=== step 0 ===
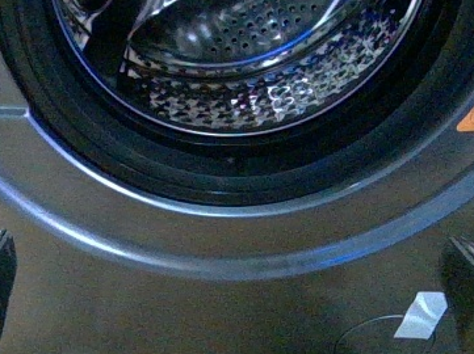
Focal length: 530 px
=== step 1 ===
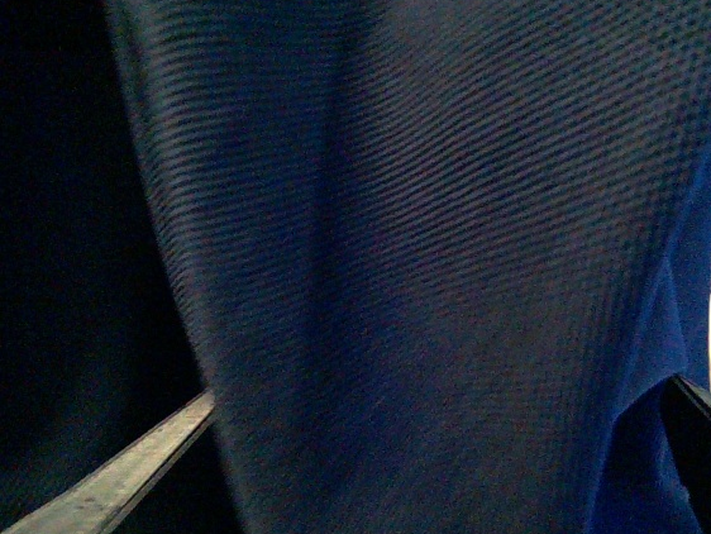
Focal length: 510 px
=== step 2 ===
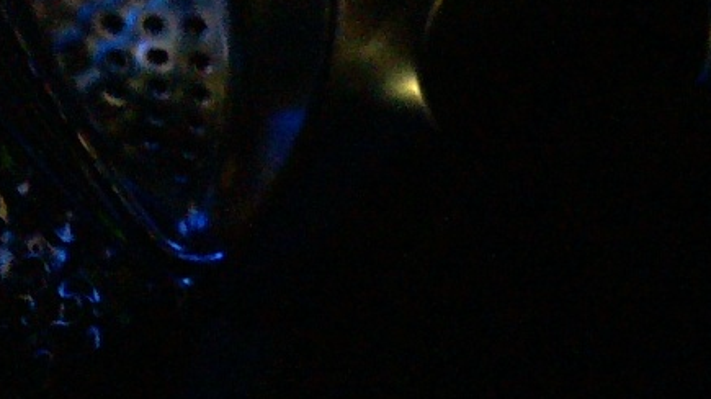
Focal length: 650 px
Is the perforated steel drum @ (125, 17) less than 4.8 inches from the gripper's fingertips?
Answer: no
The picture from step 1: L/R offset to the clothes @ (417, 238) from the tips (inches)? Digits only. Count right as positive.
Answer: -0.3
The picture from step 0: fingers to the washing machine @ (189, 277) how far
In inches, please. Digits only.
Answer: 16.6
